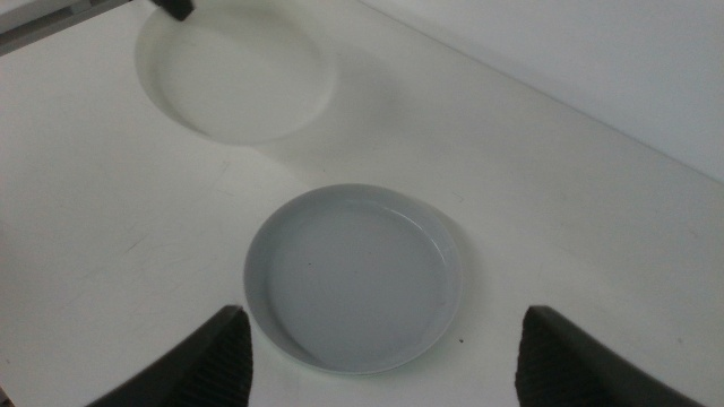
Give the along-axis distance from the fingertip plane to the grey bowl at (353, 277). (Unit: inches) A rough figure will do.
~12 inches
How should I move, left or right, to get my gripper in line with the grey bowl?
left
